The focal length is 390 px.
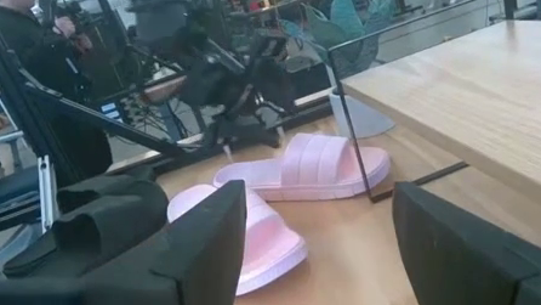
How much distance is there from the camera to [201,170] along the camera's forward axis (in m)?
0.738

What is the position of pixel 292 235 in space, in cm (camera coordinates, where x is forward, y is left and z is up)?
(39.0, -2.3, -8.1)

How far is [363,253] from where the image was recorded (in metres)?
0.379

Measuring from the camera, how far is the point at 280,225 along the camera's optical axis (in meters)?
0.404

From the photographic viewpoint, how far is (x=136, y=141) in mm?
768

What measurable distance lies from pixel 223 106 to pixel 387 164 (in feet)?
0.762

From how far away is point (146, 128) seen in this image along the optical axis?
0.767 metres

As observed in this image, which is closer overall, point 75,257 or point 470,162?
point 470,162

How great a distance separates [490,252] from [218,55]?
47.9 cm

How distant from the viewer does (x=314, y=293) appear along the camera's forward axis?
355mm

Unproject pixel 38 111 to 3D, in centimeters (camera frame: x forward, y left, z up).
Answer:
(66.0, 38.7, 7.0)

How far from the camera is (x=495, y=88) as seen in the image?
0.830 ft

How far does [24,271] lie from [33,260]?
0.61 inches

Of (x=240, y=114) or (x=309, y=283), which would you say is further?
(x=240, y=114)

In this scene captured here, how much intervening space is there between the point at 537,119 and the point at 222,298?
0.654 feet

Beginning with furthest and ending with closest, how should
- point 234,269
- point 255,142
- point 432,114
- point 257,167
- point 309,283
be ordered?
1. point 255,142
2. point 257,167
3. point 309,283
4. point 432,114
5. point 234,269

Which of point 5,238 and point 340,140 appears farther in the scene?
point 5,238

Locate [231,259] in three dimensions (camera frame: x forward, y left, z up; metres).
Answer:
(0.087, 0.008, -0.023)

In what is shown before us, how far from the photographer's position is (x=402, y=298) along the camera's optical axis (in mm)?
314

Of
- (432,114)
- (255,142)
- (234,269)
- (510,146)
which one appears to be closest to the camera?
(234,269)

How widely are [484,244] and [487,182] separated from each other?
38.8 centimetres

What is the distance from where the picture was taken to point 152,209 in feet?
1.823

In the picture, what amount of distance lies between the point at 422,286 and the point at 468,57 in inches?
11.67
